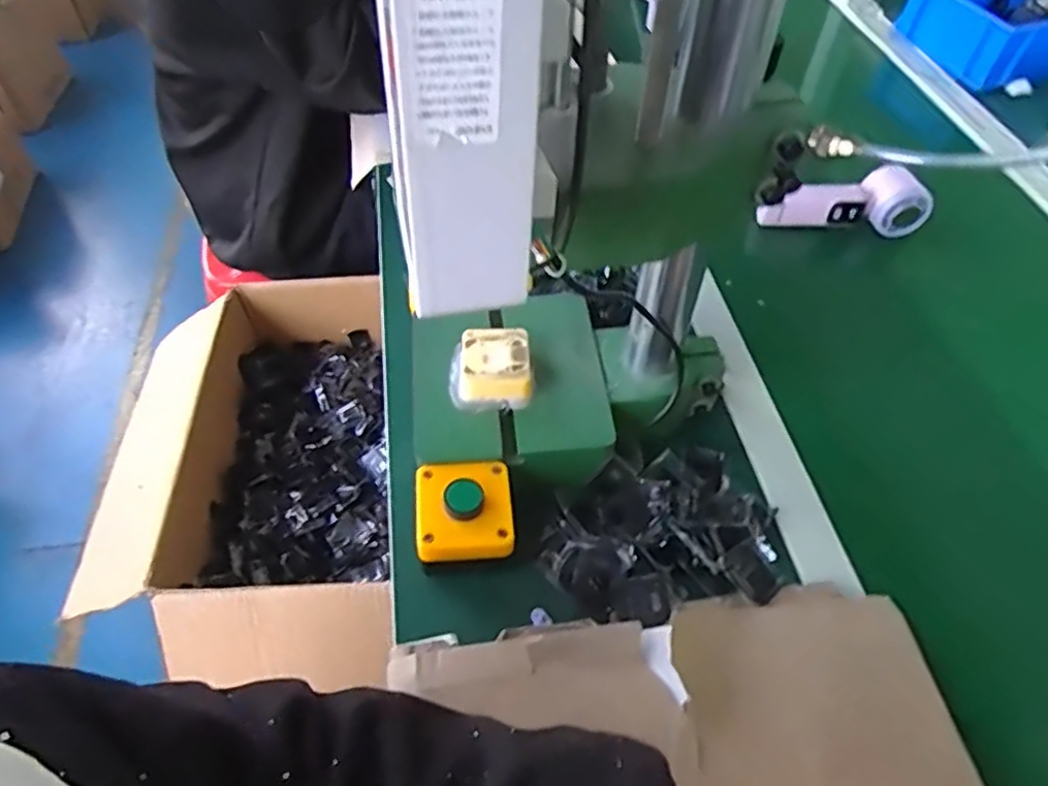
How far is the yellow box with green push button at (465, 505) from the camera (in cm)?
49.3
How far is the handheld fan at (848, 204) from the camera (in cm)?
71.4
